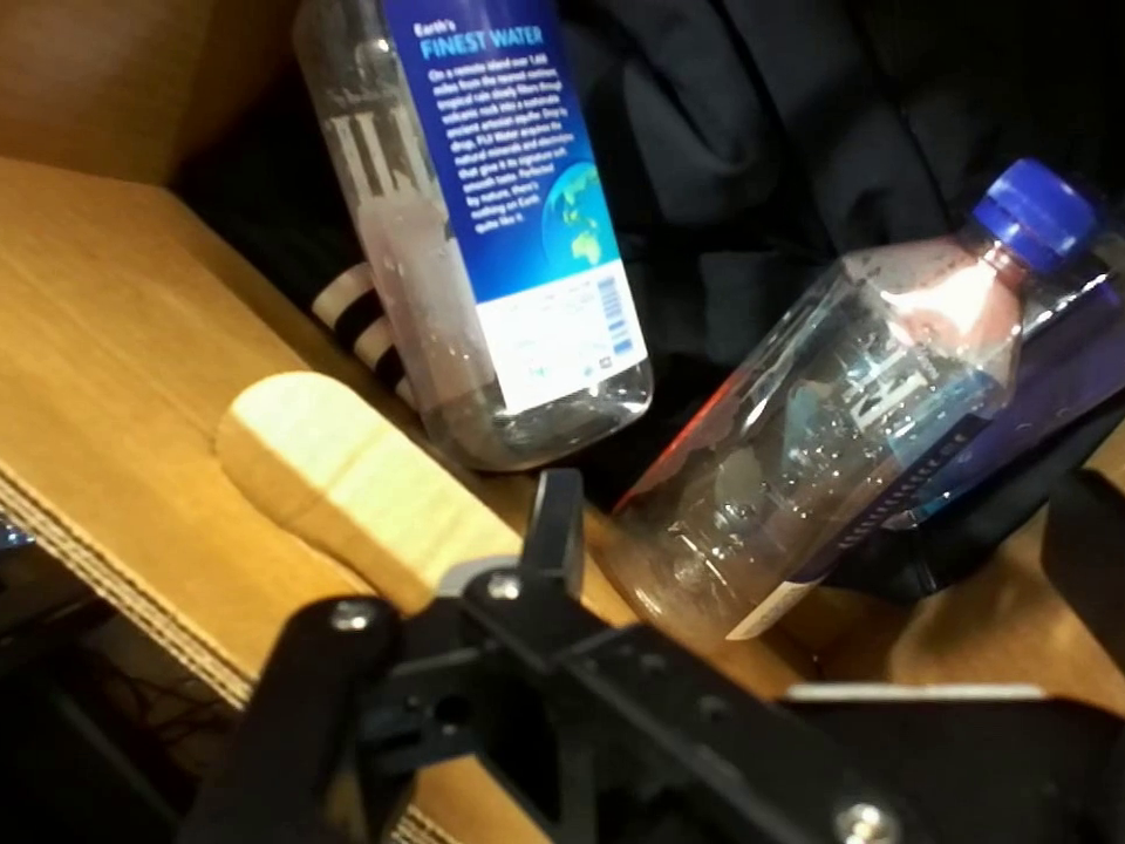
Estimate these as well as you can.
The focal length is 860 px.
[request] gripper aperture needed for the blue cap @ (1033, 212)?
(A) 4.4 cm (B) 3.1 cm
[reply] (B) 3.1 cm
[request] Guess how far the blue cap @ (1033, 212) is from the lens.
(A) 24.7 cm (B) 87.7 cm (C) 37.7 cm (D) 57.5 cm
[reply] (A) 24.7 cm
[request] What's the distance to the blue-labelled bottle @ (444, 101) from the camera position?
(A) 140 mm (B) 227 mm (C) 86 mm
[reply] (B) 227 mm
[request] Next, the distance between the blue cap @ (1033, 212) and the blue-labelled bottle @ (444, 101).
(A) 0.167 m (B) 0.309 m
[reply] (A) 0.167 m
